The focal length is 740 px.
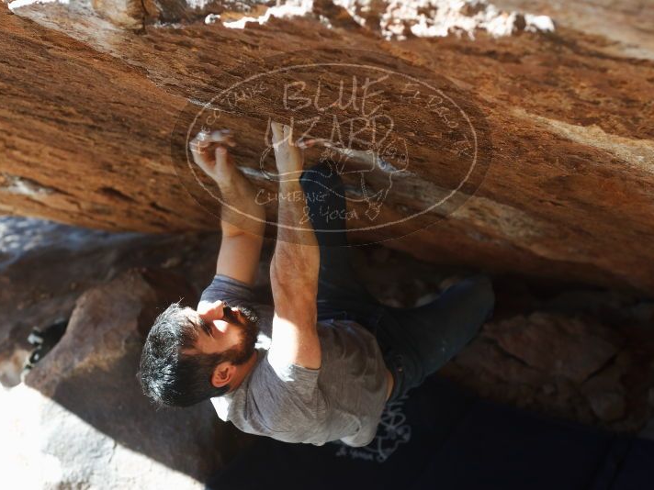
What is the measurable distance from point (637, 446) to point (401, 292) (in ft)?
3.58

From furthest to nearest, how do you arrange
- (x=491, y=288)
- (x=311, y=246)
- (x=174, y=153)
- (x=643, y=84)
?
1. (x=491, y=288)
2. (x=174, y=153)
3. (x=311, y=246)
4. (x=643, y=84)

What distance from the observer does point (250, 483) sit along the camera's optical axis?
2627 mm

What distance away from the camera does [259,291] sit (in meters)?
3.00

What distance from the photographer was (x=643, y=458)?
8.07ft

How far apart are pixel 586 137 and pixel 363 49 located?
1.61ft

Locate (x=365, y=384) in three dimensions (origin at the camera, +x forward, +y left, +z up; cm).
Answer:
(202, -10, -38)

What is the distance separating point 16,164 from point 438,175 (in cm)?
171

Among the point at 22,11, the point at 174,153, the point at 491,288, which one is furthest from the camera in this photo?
the point at 491,288

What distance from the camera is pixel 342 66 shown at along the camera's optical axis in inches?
54.7

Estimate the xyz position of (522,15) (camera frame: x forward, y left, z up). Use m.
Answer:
(1.09, -0.29, 0.34)

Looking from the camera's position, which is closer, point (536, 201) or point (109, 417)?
point (536, 201)

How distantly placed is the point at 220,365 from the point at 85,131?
99cm

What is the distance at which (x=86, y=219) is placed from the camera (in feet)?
11.2

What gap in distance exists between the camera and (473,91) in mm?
1345

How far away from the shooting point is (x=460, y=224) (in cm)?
252

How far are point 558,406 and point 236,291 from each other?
139 cm

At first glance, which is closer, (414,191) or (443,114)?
(443,114)

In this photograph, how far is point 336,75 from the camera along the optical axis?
1441 mm

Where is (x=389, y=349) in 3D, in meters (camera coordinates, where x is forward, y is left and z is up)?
(2.23, -0.19, -0.31)

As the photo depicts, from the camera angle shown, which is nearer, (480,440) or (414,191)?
(414,191)

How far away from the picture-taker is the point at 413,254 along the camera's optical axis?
127 inches

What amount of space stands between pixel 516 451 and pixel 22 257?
2.48 m
